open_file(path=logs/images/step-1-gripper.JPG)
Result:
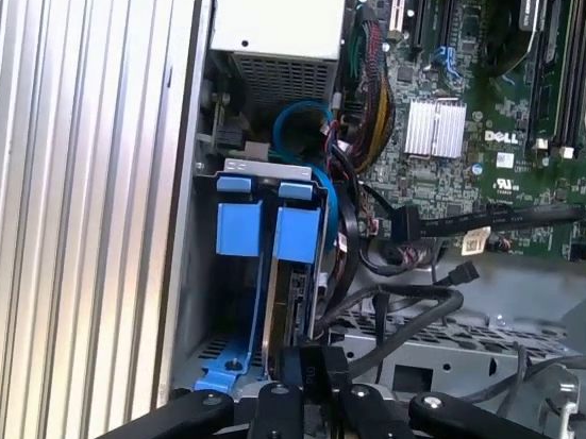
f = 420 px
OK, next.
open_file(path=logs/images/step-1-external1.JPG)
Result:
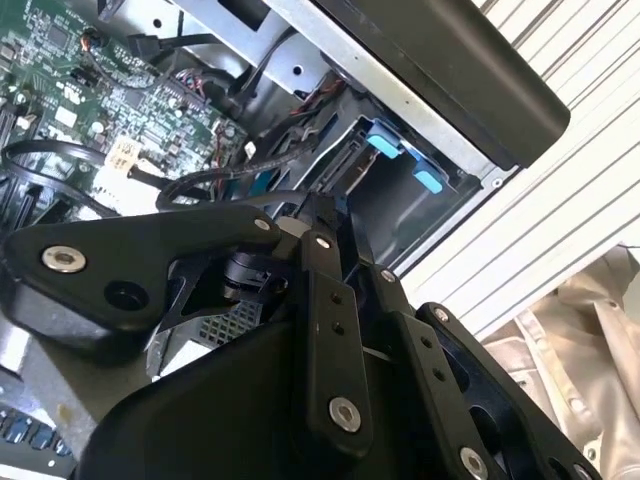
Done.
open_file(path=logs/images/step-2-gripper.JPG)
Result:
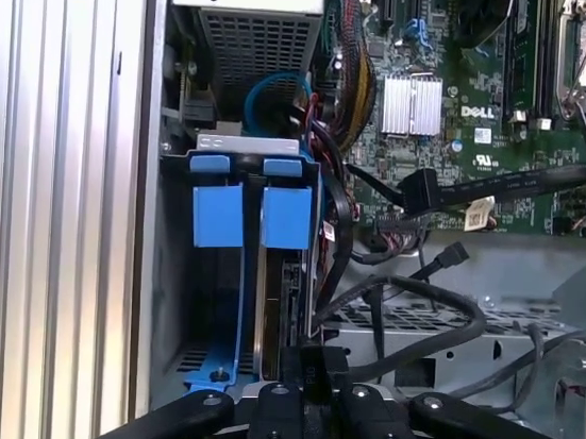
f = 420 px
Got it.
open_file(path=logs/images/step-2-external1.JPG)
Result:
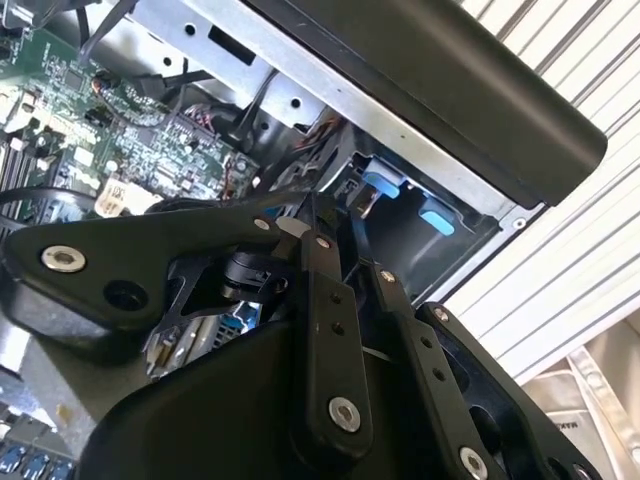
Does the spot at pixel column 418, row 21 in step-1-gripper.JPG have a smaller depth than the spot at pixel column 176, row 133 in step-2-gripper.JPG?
No
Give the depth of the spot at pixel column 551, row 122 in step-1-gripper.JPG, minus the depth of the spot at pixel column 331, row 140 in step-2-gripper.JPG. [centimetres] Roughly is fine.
7 cm
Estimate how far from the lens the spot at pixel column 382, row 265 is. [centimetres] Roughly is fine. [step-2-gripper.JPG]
33 cm
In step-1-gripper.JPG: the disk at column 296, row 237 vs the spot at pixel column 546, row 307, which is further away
The spot at pixel column 546, row 307
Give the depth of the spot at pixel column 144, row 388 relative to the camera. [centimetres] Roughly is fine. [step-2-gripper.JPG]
16 cm
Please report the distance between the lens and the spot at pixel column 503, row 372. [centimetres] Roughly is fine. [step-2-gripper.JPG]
23 cm
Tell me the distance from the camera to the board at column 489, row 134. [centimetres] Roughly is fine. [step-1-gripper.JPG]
34 cm
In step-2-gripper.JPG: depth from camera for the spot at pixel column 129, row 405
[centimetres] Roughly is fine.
32 cm
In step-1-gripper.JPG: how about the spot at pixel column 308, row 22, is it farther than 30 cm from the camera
No
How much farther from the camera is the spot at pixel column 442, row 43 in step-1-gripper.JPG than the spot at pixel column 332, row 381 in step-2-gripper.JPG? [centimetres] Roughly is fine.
21 cm
